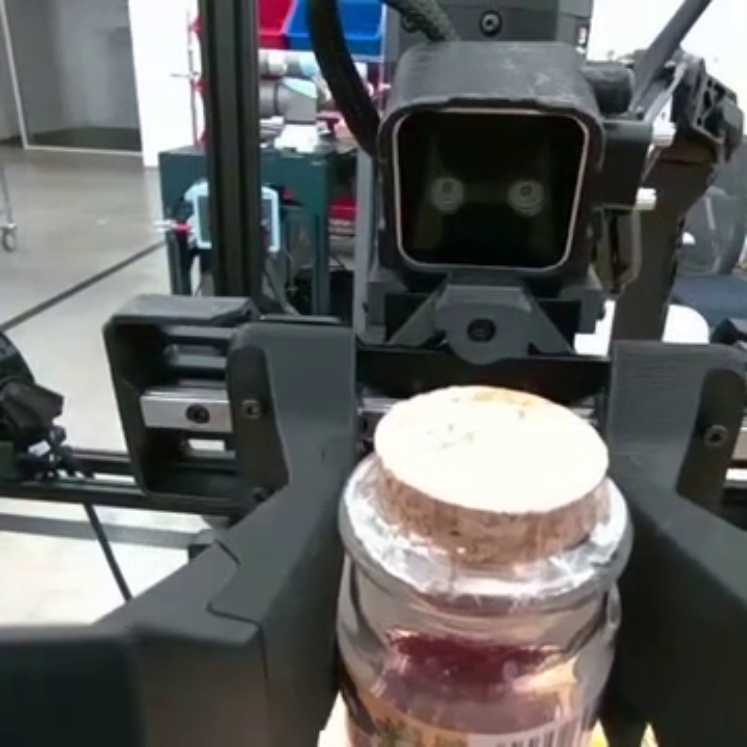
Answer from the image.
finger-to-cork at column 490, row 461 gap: 2.5 centimetres
